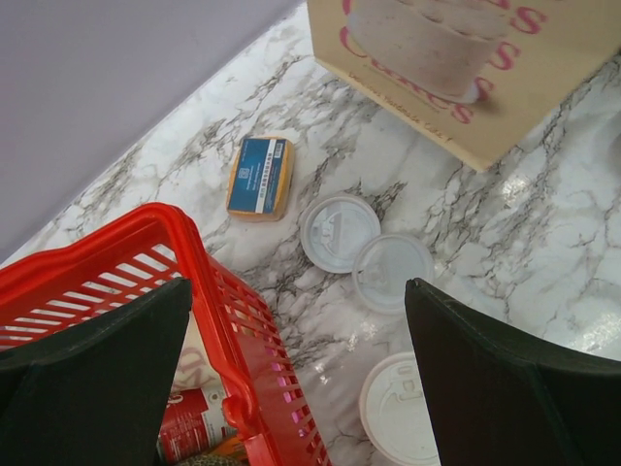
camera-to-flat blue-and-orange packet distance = 480mm.
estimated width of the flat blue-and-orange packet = 77mm.
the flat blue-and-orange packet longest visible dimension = 111mm.
